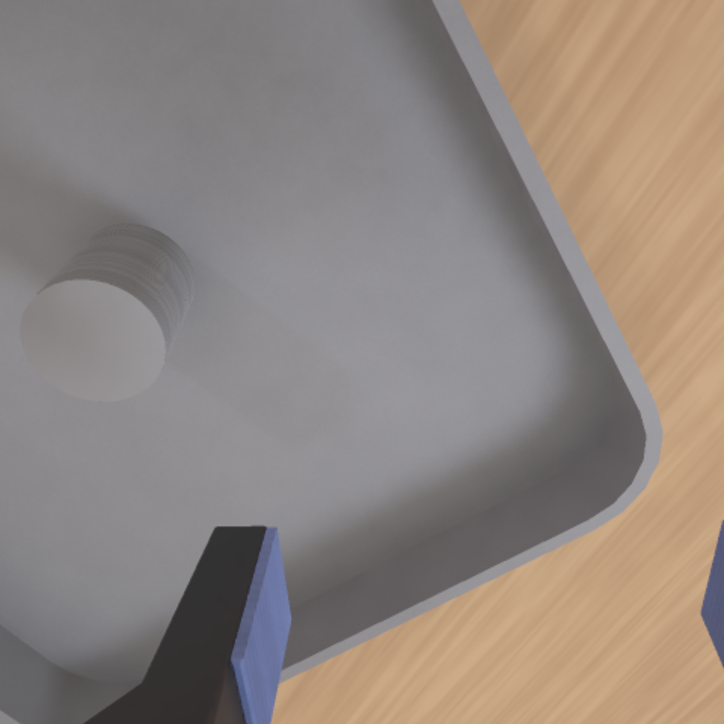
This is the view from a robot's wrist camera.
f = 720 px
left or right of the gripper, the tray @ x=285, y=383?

Left.

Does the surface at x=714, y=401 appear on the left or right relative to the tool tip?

Right.

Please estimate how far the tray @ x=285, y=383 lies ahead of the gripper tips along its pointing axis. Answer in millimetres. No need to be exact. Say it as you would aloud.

Seventy-two millimetres.

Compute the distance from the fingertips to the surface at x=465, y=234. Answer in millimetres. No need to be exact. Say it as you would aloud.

Eighty-two millimetres.

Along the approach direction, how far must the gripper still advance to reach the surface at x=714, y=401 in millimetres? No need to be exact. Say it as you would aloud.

Eighty-six millimetres.

